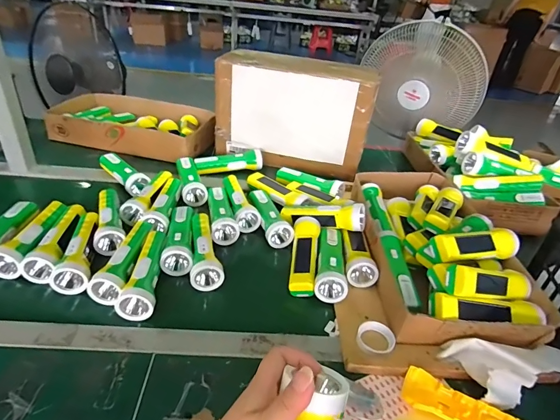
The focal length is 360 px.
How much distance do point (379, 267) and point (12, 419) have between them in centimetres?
53.6

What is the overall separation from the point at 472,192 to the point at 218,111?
64.0 centimetres

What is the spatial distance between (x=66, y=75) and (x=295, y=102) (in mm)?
806

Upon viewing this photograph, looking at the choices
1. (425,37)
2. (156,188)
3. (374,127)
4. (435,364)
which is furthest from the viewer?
(374,127)

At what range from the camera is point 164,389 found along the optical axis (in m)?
0.450

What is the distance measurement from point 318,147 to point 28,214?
0.657 meters

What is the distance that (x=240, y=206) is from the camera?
2.438 feet

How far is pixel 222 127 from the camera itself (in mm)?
942

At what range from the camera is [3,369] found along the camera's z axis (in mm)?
456

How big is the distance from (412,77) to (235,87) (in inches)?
24.32

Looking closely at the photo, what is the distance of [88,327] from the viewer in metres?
0.514

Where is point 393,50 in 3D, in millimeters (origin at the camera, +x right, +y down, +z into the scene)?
(369, -517, 1169)

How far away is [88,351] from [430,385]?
17.94 inches

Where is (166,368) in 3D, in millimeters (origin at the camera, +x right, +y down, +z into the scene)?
(-150, 208, 474)

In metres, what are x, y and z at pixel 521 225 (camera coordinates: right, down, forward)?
(0.531, 0.034, 0.790)

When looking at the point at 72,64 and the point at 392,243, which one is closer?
the point at 392,243

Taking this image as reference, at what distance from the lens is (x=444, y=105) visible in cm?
116.7

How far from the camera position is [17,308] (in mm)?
589

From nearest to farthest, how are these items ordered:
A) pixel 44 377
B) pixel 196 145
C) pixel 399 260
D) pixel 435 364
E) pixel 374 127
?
pixel 44 377, pixel 435 364, pixel 399 260, pixel 196 145, pixel 374 127

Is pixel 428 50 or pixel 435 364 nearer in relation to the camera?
pixel 435 364

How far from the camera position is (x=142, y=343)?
50.1cm

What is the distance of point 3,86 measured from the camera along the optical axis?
74.4 cm

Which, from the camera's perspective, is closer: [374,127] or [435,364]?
[435,364]
